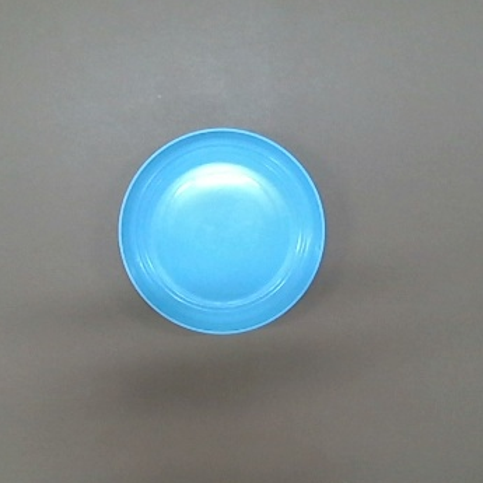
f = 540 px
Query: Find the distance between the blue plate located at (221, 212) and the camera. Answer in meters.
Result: 0.534 meters.
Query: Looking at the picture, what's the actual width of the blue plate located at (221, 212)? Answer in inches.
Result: 7.7 inches.
